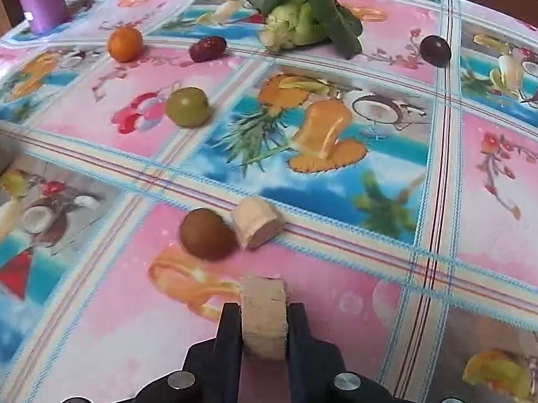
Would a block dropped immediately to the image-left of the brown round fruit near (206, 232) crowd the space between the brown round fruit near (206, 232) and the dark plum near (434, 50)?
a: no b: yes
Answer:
a
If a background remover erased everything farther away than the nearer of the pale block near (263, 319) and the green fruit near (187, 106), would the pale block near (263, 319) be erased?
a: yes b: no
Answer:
b
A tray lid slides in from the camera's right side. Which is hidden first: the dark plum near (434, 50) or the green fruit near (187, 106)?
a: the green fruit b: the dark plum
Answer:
b
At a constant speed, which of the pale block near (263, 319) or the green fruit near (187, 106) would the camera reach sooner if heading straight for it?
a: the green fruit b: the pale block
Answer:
b
